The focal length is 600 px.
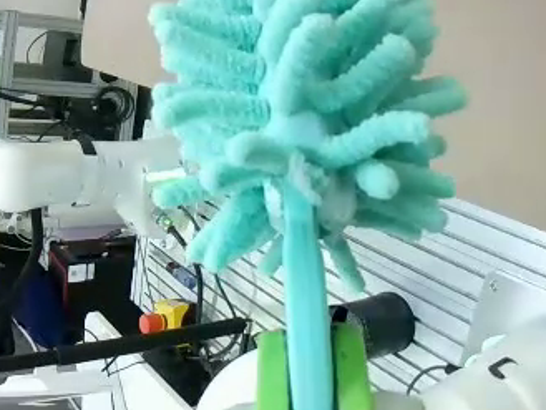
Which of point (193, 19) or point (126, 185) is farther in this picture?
point (126, 185)

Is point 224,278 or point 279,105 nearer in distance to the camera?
point 279,105

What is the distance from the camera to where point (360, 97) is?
0.461 ft

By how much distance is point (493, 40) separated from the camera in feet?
1.781

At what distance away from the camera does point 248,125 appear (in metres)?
0.147

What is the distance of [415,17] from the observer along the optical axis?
0.144 m

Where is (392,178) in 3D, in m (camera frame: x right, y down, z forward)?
(0.028, -0.006, 0.139)

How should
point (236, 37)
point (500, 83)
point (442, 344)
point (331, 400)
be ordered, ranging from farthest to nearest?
point (442, 344), point (500, 83), point (236, 37), point (331, 400)

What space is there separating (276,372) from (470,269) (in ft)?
1.815

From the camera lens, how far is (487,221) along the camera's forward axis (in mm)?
619

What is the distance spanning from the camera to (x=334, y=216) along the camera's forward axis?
14.3cm

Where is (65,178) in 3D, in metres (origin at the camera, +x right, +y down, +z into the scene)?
(-0.324, -0.040, 0.907)

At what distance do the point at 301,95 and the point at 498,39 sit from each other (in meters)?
0.472

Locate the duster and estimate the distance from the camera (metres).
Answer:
[297,25], 0.135 metres

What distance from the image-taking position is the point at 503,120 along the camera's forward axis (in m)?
0.541

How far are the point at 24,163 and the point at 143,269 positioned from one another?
0.374 meters

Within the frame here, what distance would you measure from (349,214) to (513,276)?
0.510 metres

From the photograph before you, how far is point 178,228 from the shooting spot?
1046mm
